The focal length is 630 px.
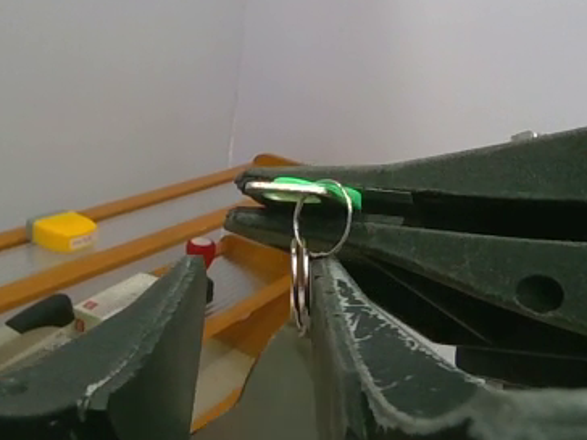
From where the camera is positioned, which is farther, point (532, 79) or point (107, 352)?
point (532, 79)

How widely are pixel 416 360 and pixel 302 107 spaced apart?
824 mm

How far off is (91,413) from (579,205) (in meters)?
0.11

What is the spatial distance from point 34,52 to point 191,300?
1.984 feet

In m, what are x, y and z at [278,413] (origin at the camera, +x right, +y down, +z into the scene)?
(-0.004, 0.049, 0.164)

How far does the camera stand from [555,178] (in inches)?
5.33

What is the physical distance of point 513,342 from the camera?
6.40 inches

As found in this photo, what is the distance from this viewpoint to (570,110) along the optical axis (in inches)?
27.77

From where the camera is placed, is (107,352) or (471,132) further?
(471,132)

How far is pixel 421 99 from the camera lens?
794mm

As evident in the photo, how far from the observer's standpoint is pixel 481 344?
6.86 inches

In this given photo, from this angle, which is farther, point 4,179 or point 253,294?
point 253,294

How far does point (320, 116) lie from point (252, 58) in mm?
142

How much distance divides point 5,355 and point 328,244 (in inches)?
19.96

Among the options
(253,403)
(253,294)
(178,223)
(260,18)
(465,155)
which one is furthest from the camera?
(260,18)

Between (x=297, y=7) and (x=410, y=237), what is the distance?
775 millimetres

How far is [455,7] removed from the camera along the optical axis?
0.75 metres

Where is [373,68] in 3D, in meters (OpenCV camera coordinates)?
(0.106, -0.201, 0.820)

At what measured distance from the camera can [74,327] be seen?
0.65 meters

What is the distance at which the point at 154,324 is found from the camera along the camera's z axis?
0.324ft

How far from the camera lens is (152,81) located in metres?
0.79

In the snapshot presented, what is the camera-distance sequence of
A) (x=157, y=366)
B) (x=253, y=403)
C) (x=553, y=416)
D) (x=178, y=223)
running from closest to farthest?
(x=553, y=416) → (x=157, y=366) → (x=253, y=403) → (x=178, y=223)

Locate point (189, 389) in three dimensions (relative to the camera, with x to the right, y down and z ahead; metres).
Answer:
(-0.019, 0.031, 0.117)
